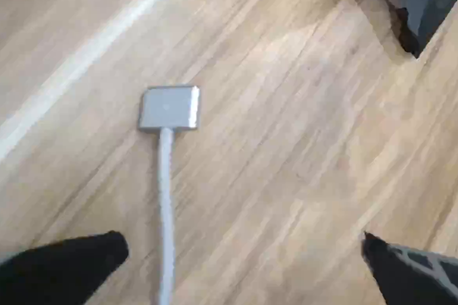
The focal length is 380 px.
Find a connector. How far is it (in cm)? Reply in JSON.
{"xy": [166, 106], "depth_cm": 11.4}
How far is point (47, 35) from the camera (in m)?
0.108
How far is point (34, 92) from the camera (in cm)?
10.5
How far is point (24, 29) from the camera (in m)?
0.105
